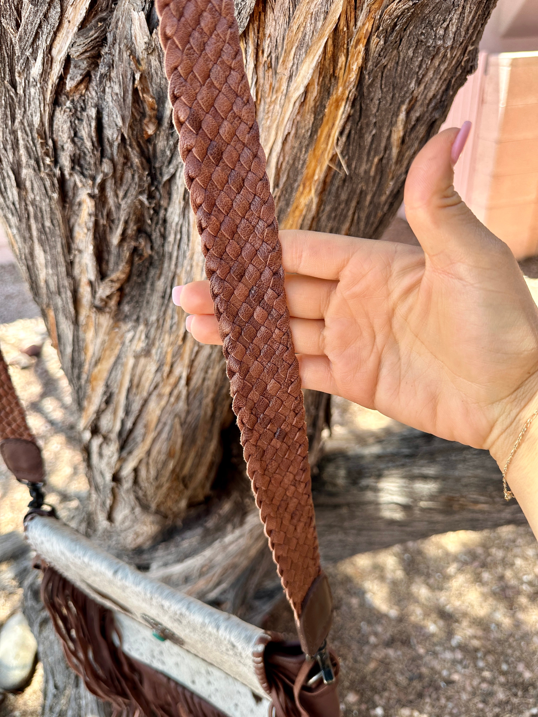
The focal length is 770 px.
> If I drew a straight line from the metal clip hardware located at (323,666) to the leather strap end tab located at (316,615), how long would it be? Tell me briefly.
32 millimeters
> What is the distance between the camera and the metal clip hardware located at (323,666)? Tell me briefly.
Close to 440 millimeters.
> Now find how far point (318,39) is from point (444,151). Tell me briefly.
About 100 millimeters.
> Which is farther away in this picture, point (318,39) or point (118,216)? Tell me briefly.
Point (118,216) is more distant.
